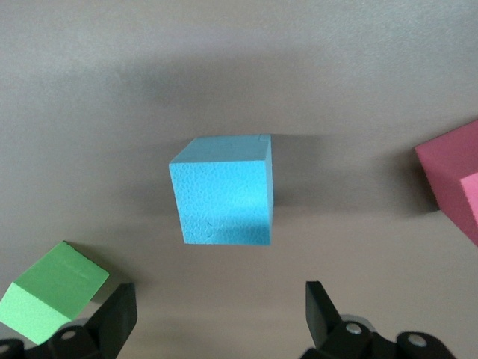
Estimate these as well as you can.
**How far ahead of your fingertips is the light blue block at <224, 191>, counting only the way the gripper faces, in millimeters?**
14 mm from the fingertips.

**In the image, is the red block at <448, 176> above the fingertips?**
Yes.

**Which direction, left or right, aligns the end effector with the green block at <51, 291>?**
From what I can see, left.

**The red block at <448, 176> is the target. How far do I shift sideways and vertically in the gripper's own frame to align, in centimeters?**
Aligning the claw with the red block at <448, 176> in the tool frame takes 13.2 cm to the right and 6.2 cm up.

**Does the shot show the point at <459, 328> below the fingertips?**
Yes.

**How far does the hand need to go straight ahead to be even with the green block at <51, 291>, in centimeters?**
Around 9.0 cm forward.

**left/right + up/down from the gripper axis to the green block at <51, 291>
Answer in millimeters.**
Move the gripper 158 mm to the left and 50 mm down.

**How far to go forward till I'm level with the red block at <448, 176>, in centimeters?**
It's 0.9 cm.

